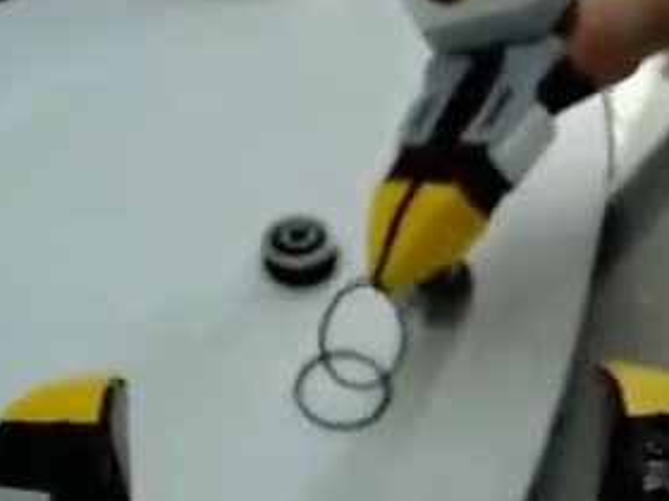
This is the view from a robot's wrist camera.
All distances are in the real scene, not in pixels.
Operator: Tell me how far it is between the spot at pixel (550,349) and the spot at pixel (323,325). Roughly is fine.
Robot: 118mm
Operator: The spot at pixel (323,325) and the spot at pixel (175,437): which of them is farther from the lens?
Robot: The spot at pixel (323,325)
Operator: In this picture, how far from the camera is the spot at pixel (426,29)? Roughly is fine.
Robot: 230mm
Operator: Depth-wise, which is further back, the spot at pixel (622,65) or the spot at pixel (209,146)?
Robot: The spot at pixel (209,146)
